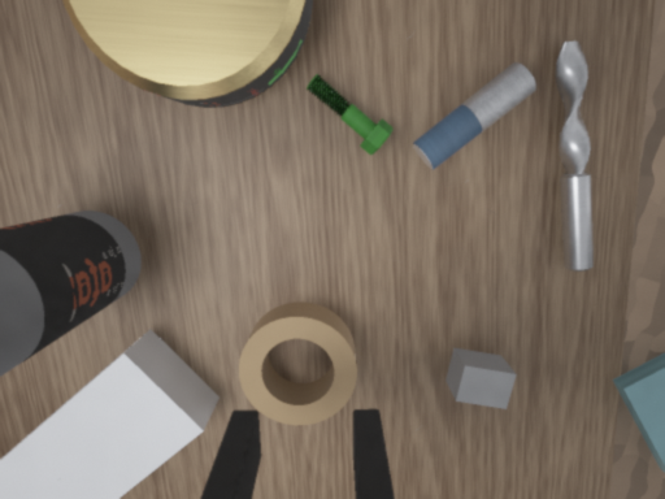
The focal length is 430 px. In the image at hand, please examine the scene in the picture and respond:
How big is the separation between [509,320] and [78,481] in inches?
8.25

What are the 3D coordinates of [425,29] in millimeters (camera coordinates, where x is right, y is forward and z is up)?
(38, 174, 90)

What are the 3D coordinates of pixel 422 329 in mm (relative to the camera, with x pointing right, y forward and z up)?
(43, 202, -38)

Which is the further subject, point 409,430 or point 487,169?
point 409,430

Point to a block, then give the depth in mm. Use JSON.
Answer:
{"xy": [479, 378], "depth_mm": 188}

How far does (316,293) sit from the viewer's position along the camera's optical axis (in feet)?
0.65

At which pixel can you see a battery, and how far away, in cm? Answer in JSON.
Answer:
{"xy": [476, 115], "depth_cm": 16.7}

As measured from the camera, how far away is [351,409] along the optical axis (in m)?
0.21

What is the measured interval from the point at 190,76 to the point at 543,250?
0.535ft

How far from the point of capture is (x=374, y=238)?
0.19 m

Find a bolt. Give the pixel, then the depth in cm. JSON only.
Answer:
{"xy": [351, 115], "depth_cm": 17.2}

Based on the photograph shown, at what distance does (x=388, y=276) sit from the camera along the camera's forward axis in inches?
7.74

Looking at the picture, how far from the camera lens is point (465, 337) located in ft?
0.67

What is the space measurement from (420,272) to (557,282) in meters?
0.06

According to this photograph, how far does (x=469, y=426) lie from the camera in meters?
0.21

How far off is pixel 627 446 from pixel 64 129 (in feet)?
1.00

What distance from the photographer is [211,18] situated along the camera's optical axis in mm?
142

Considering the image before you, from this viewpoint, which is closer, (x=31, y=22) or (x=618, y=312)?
(x=31, y=22)

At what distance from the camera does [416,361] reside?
0.675 feet
